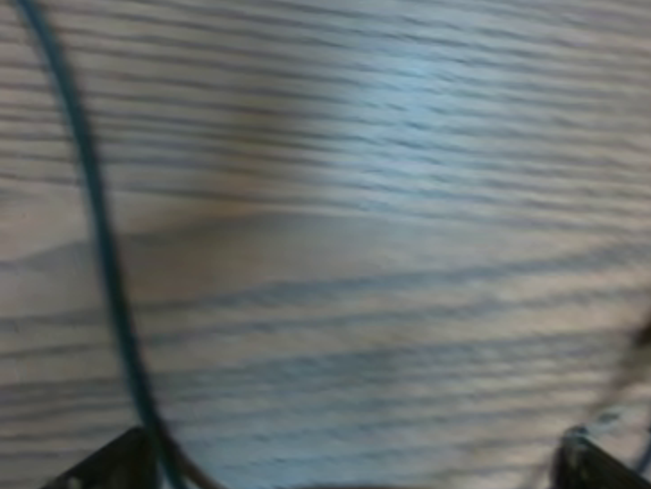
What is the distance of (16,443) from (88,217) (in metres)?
0.064

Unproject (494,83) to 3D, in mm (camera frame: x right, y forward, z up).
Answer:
(45, 153, 43)

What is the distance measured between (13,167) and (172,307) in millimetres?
52

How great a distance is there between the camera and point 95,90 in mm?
148

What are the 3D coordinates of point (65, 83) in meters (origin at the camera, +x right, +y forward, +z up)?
(-0.064, 0.147, 0.039)

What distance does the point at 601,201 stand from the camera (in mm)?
159

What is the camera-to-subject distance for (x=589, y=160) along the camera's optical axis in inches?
6.19

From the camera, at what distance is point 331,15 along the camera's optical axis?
14.8 centimetres

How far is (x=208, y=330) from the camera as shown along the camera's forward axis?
15.7 centimetres

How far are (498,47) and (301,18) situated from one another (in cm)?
5.2

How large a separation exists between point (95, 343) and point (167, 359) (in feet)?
0.062

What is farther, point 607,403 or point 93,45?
point 607,403

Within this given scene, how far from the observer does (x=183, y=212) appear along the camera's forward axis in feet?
0.501

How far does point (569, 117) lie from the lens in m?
0.155

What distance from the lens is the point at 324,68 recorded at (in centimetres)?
15.0

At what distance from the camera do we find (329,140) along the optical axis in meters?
0.152

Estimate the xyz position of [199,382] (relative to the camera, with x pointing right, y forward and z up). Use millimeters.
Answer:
(-34, 159, -37)

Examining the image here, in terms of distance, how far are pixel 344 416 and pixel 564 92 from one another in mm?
108

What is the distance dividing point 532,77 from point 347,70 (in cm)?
5.0
